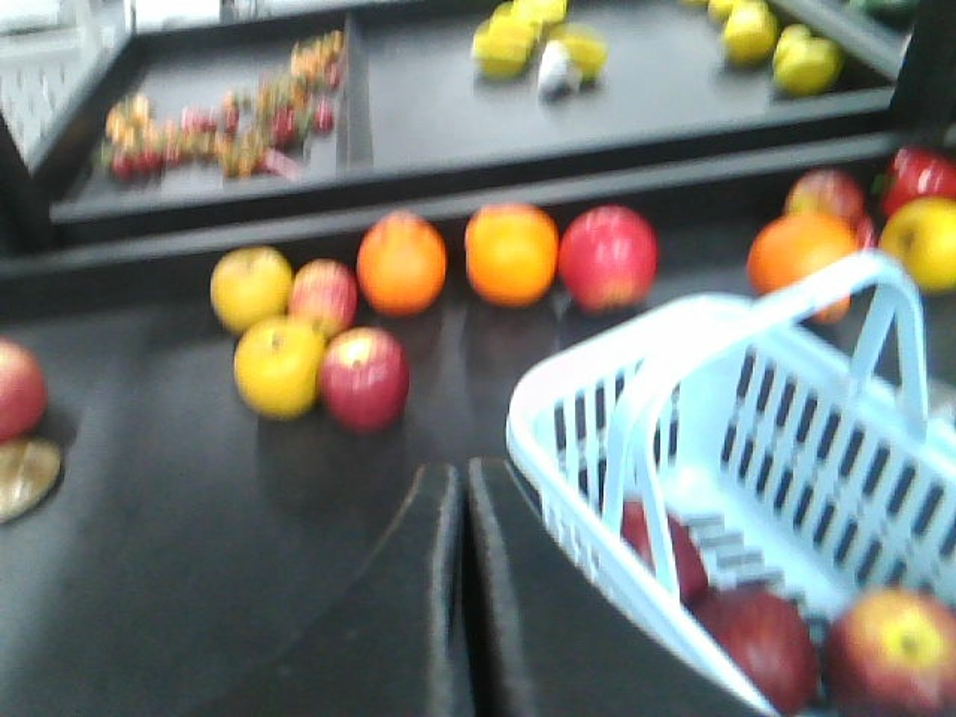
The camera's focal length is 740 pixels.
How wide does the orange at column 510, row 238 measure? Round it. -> 9 centimetres
